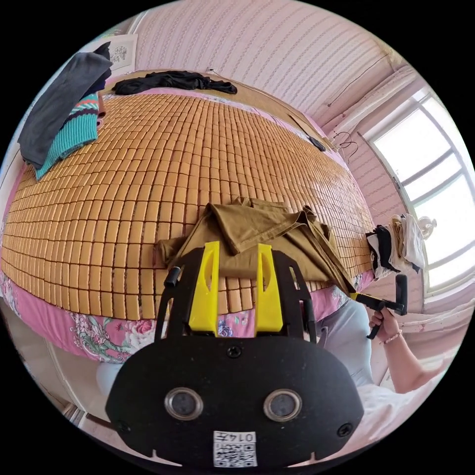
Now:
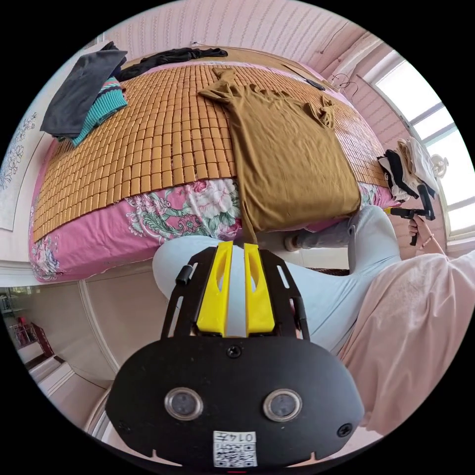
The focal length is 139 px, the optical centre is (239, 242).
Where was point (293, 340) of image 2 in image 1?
on the gripper
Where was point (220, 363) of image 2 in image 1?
on the gripper
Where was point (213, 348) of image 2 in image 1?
on the gripper
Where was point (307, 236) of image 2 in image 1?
hidden
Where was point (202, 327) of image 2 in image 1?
on the gripper
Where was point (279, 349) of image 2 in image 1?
on the gripper
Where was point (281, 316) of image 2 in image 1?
on the gripper
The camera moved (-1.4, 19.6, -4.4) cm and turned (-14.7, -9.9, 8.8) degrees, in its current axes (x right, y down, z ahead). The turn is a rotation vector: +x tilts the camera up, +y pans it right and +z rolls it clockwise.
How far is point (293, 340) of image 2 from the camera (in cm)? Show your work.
Same point in image 1: it moves with the camera, so can't triangulate
Depth: about 4.9 cm
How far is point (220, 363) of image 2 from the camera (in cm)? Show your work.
Same point in image 1: it moves with the camera, so can't triangulate
Depth: about 4.1 cm
